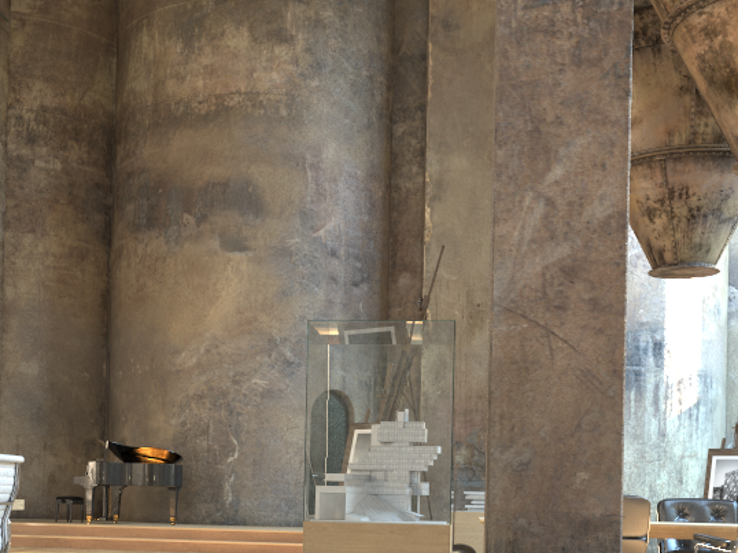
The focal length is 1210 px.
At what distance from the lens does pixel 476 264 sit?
1295 centimetres

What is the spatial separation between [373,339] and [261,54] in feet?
77.7

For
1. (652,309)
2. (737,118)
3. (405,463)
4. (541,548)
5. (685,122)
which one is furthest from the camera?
(405,463)

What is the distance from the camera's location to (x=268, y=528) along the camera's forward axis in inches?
694

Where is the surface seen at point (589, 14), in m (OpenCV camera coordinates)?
(1.01, -1.20, 6.06)

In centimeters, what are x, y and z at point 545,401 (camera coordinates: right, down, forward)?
(82, 59, 575)

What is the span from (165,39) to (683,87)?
9.64 m

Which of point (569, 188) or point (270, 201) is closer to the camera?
point (569, 188)

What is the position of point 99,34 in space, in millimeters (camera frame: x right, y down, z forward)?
(-4855, -4293, 22247)

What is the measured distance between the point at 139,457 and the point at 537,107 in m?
13.7

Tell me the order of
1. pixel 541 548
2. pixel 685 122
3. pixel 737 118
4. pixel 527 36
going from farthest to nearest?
pixel 685 122, pixel 737 118, pixel 527 36, pixel 541 548

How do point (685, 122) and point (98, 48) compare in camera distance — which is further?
point (98, 48)

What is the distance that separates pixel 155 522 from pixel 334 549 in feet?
50.2

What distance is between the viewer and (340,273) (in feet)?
66.9

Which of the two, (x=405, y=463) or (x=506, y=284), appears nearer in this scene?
(x=506, y=284)

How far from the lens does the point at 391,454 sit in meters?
30.5

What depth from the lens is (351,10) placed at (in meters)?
21.3

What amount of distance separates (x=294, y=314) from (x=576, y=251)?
46.5ft

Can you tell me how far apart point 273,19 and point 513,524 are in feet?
52.6

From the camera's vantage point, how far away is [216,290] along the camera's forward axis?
1978 centimetres

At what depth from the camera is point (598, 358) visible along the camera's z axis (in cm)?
576

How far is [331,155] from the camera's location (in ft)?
67.6

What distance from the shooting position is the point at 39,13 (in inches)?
843
